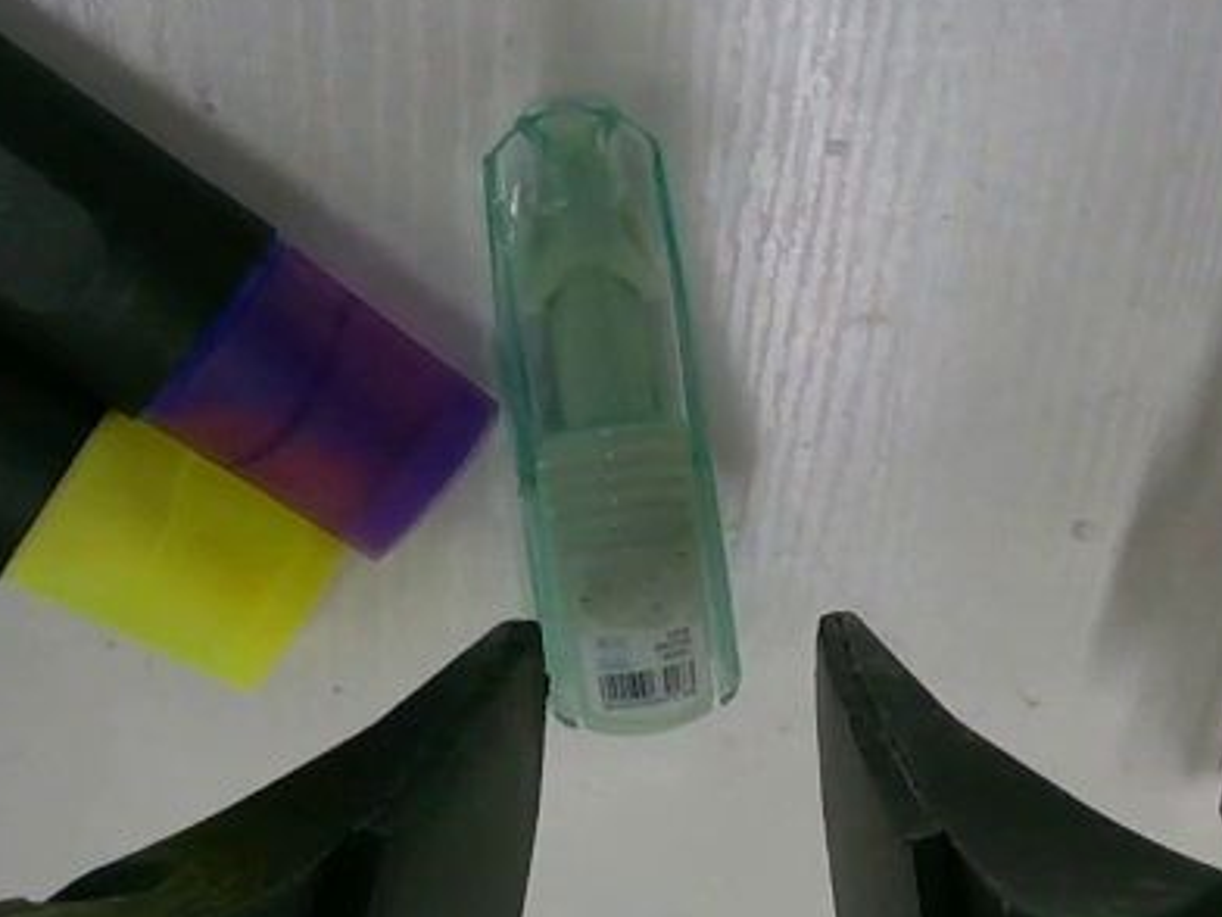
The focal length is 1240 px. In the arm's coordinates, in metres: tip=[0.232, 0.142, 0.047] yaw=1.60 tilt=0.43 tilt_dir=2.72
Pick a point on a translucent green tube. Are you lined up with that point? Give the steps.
Translucent green tube: pixel (603, 447)
Spot straight below the gripper: (663, 586)
Offset right in the image ≈ -0.006 m
Offset up in the image ≈ 0.020 m
Image right, in the arm's axes = (cos(yaw), sin(yaw)) = (cos(1.60), sin(1.60)) = (-0.029, 1.000)
Image up, in the arm's axes = (-sin(yaw), cos(yaw)) = (-1.000, -0.029)
Move = offset right · image right + offset up · image up = -0.006 · (-0.029, 1.000) + 0.020 · (-1.000, -0.029) = (-0.020, -0.007) m
Goal = tip + move = (0.232, 0.142) + (-0.020, -0.007) = (0.212, 0.135) m
Distance to move = √((-0.020)² + (-0.007)²) = 0.021 m
Lined up (within 0.02 m)? 0.021 ≥ 0.02, so no
